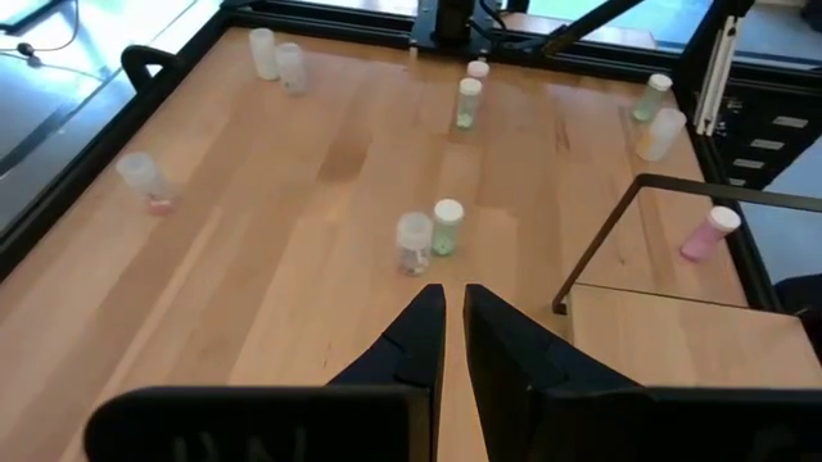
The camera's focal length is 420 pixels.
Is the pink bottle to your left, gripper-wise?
No.
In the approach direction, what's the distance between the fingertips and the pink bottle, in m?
0.288 metres ahead.
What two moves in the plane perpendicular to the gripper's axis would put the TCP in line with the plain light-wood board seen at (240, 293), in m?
In the gripper's own frame, pointing the fingers straight at the plain light-wood board seen at (240, 293) calls for a shift of 0.177 metres to the left and 0.132 metres down.
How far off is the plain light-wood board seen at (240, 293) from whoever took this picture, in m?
The camera is 0.396 metres from the plain light-wood board seen at (240, 293).
